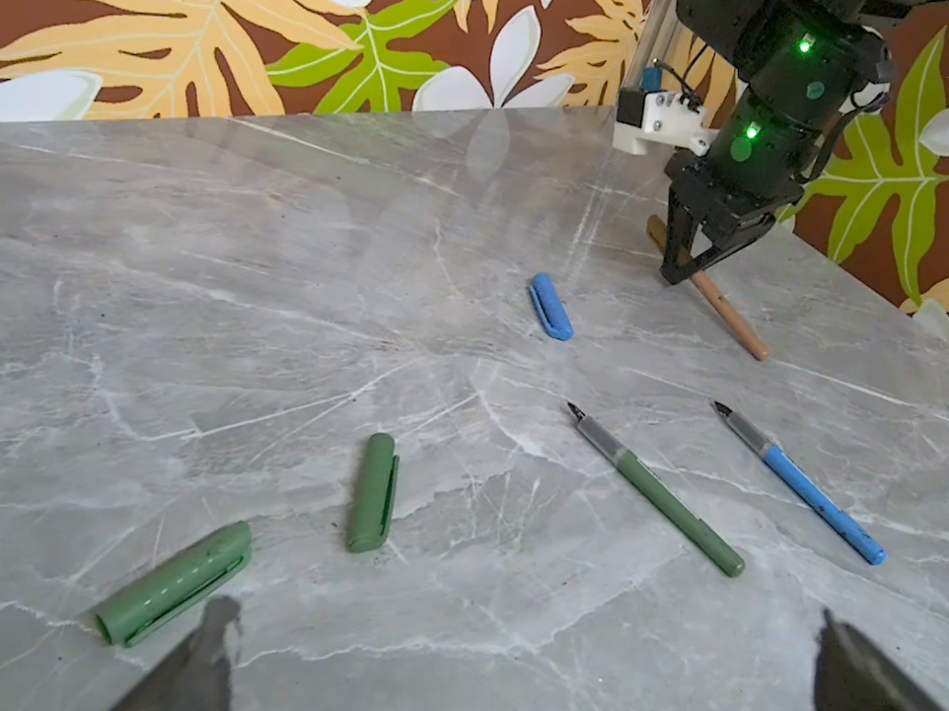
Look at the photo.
Towing the blue pen cap at (554, 319) and the dark green cap at (185, 579) away from the lens together, is the dark green cap at (185, 579) the trailing one?
[A] no
[B] yes
Answer:
B
Using the usual image convention with the origin at the top-left corner, which has a greater row index: the blue pen cap at (554, 319) or the dark green cap at (185, 579)?
[A] the dark green cap
[B] the blue pen cap
Answer:
A
If the blue pen cap at (554, 319) and the dark green cap at (185, 579) swapped places, which way would the blue pen cap at (554, 319) have to move across the image, left or right?
[A] right
[B] left
Answer:
B
If the left and right halves of the photo were swapped, would the dark green cap at (185, 579) end up in the left half?
[A] no
[B] yes
Answer:
A
Suppose a cable pulls the blue pen cap at (554, 319) and the dark green cap at (185, 579) toward the lens at the same speed. Does the dark green cap at (185, 579) arrive first?
[A] yes
[B] no
Answer:
A
Treating the picture as a map oriented with south at the top, which is further south: the blue pen cap at (554, 319) or the dark green cap at (185, 579)?
[A] the dark green cap
[B] the blue pen cap
Answer:
B
